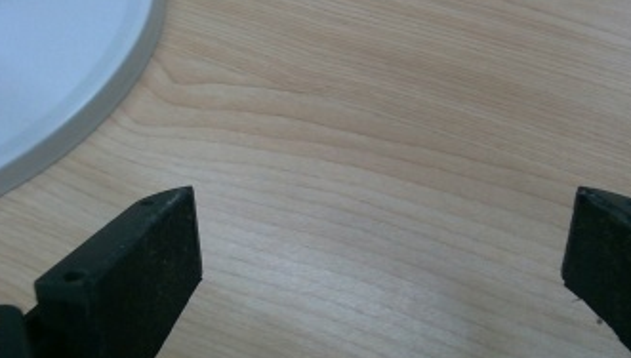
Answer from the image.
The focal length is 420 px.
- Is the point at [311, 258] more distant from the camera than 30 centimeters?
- No
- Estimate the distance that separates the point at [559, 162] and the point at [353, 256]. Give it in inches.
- I get 3.4 inches.
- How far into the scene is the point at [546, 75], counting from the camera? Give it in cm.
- Approximately 16.8 centimeters.
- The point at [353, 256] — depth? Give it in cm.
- Looks like 14.2 centimeters.
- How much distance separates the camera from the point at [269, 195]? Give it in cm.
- Maybe 15.7 centimeters.
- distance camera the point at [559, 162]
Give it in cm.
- Around 14.9 centimeters.
